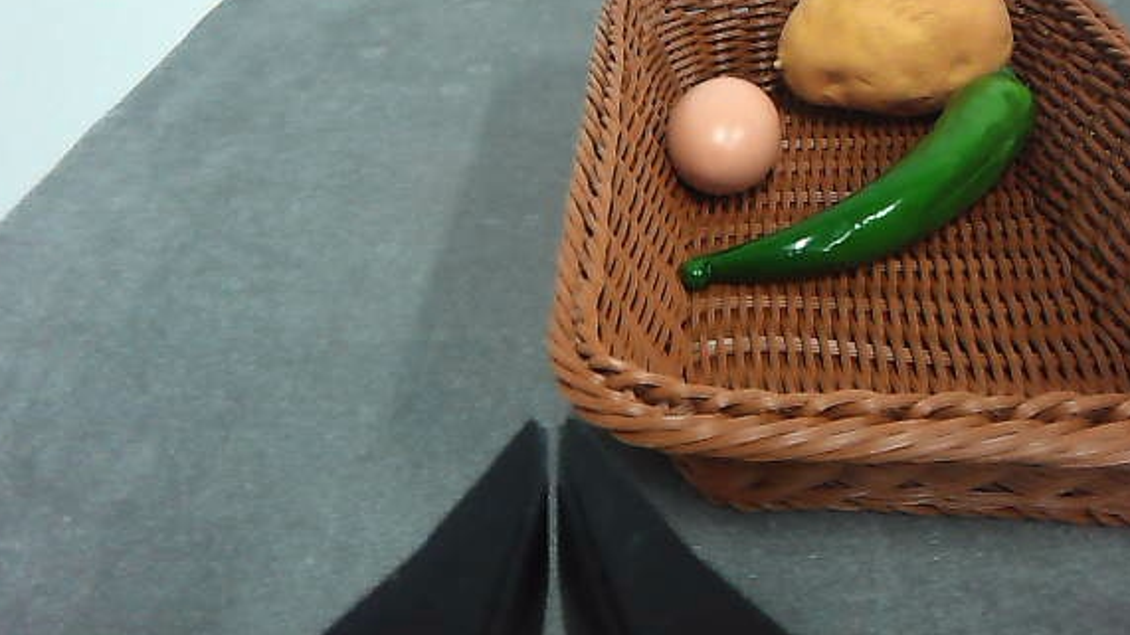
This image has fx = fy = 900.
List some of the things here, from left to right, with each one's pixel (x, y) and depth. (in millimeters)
1. brown egg: [723, 135]; 331 mm
2. green cucumber: [982, 127]; 325 mm

